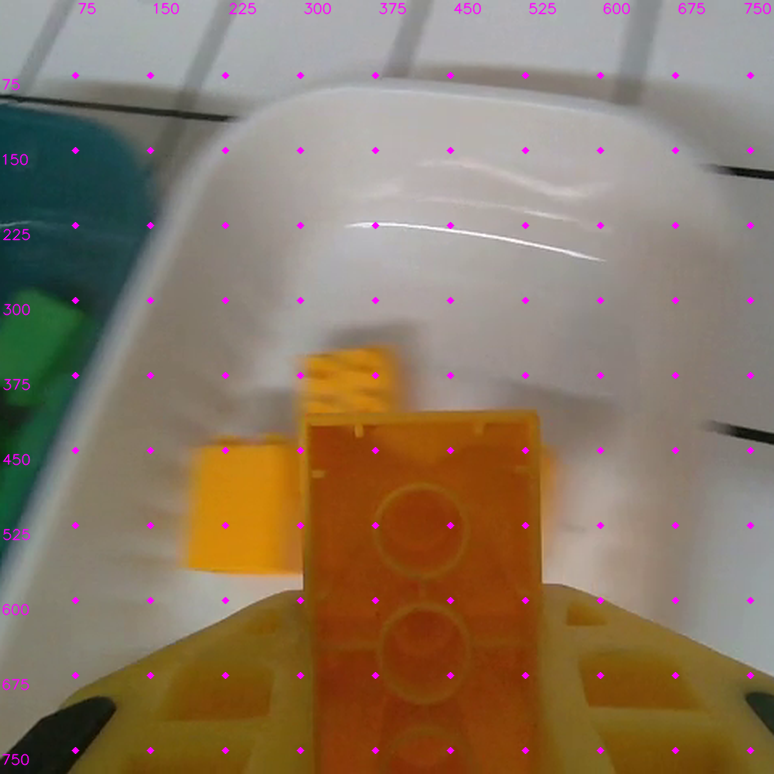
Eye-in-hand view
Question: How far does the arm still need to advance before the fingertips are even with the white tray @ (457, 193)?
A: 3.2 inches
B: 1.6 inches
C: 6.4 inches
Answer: C

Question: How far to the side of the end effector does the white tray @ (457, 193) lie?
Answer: 0.6 inches right.

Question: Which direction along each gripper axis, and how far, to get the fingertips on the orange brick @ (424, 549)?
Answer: 0.0 inches right, 0.8 inches up, 0.2 inches back.

